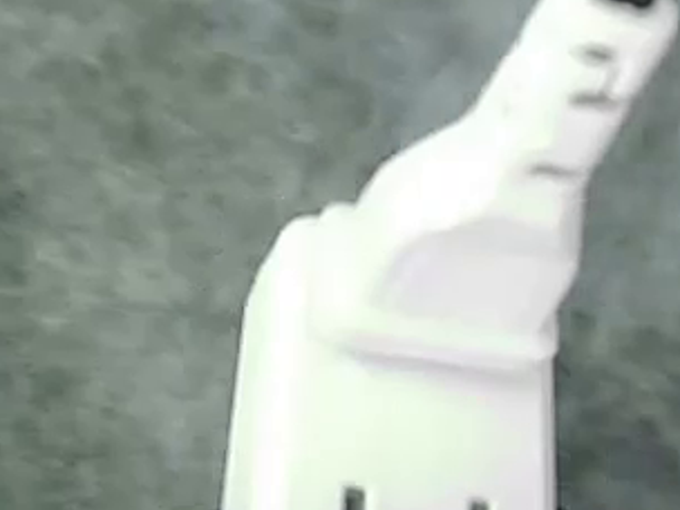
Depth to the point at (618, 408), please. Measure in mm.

I'd say 124 millimeters.

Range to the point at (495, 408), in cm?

Looks like 10.2 centimeters.

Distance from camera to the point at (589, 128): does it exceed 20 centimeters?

No.

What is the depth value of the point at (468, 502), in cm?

About 9.9 centimeters.

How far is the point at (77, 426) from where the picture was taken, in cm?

Roughly 13.7 centimeters.

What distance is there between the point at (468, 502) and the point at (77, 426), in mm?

Looks like 60 millimeters.

